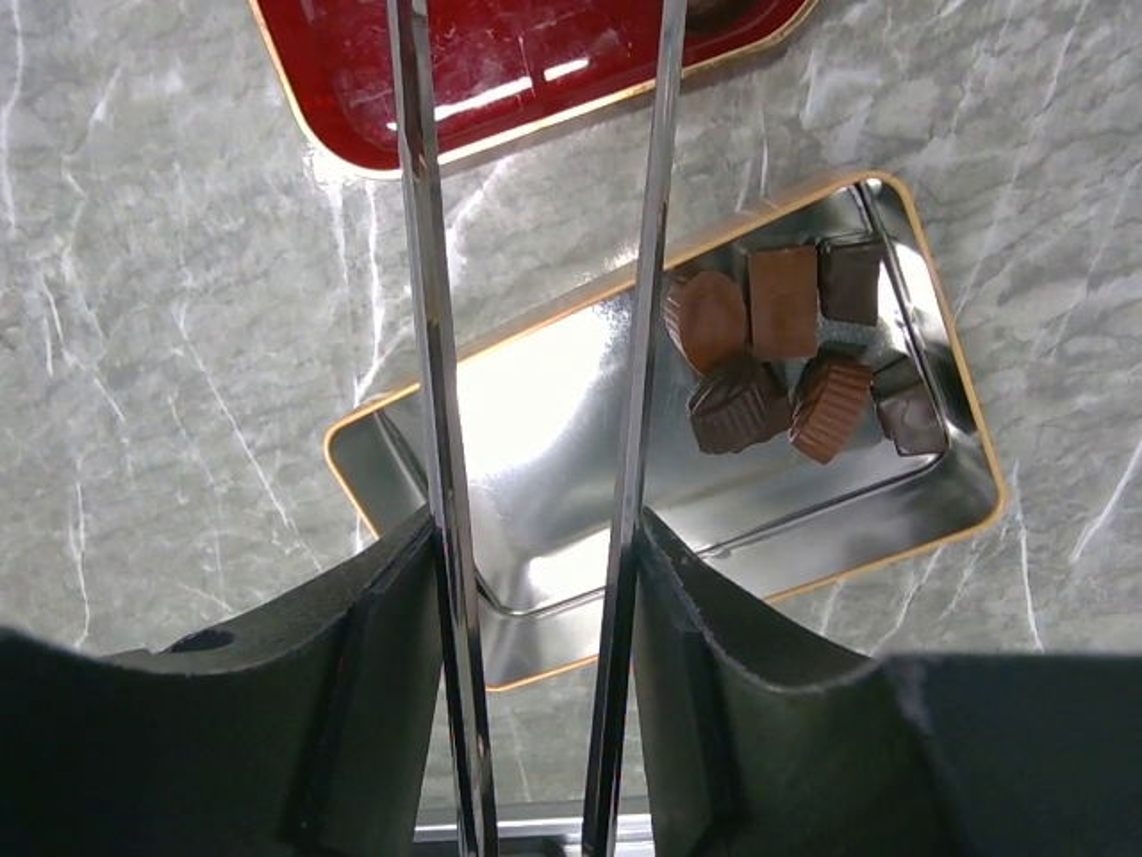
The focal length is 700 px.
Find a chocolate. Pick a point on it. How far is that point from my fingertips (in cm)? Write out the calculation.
Where the fingertips would meet: pixel (540, 516), depth ~ 14.9 cm
Chocolate: pixel (782, 275), depth ~ 22.1 cm
Forward = object depth - fingertip depth = 22.1 - 14.9 = 7.2 cm
Right of the fingertips ~ 7.4 cm
Down from the fingertips ~ -6.7 cm
Total distance = sqrt(forward**2 + right**2 + down**2) = sqrt(7.2**2 + 7.4**2 + (-6.7)**2) = 12.3 cm
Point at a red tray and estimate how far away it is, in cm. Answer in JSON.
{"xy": [521, 66], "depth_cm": 22.3}
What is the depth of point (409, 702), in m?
0.107
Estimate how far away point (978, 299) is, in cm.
23.5
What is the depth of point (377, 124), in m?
0.234
